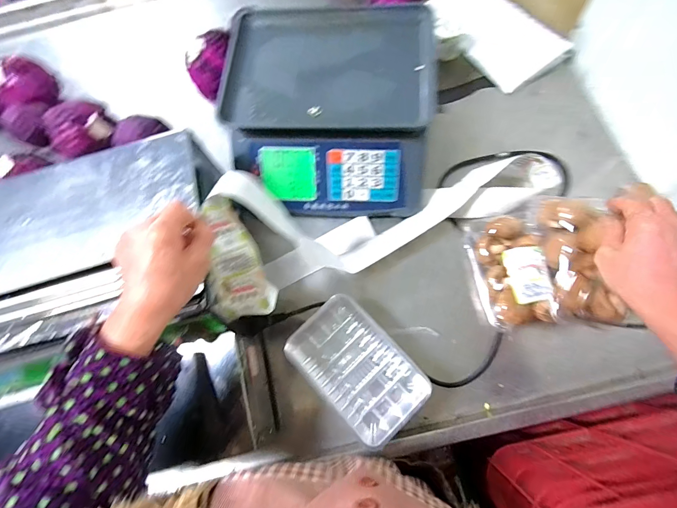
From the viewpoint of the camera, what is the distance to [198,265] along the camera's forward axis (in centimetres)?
31.1

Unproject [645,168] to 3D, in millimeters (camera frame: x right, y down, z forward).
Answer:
(500, -140, 514)

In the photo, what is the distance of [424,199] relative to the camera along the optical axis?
0.556 metres

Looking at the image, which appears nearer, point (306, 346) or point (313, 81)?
point (306, 346)

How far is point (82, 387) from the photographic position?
262 mm

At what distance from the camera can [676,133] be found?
0.464 m

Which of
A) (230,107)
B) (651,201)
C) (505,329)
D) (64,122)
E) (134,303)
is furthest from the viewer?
(64,122)

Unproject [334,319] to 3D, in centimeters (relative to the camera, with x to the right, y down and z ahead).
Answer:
(-0.5, 9.4, 47.5)

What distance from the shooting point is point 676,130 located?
46.3cm

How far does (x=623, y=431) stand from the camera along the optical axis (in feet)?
1.287

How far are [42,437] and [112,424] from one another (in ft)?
0.151

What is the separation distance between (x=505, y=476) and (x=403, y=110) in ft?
1.610

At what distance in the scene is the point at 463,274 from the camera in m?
0.533

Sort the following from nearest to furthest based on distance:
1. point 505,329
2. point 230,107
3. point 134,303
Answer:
point 134,303 < point 505,329 < point 230,107

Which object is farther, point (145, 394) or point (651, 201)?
point (651, 201)

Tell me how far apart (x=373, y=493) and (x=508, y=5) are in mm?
850

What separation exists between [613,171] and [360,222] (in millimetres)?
459

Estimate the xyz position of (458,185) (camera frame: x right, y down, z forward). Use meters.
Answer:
(0.202, -0.115, 0.542)

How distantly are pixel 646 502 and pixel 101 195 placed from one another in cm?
63.8

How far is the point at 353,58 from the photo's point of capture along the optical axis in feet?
1.757

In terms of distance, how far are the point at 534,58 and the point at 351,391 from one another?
679mm

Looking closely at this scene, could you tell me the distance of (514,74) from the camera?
61.1cm

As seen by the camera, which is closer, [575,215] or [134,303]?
[134,303]
